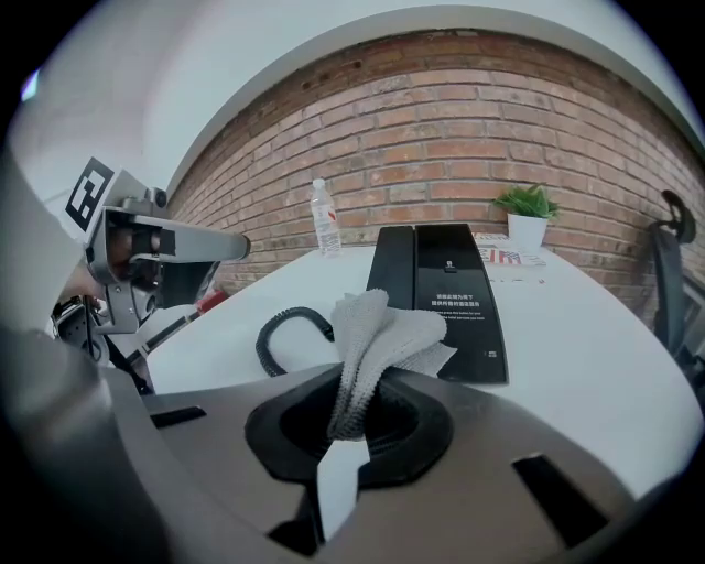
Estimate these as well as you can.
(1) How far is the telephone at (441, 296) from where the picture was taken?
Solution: 14 cm
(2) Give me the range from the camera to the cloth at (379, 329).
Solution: 11 cm
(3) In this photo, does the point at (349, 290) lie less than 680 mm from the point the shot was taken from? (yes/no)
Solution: yes
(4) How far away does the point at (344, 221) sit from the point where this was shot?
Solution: 56 cm
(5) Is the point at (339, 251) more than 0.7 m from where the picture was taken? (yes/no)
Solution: no
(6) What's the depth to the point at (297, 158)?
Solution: 52 cm
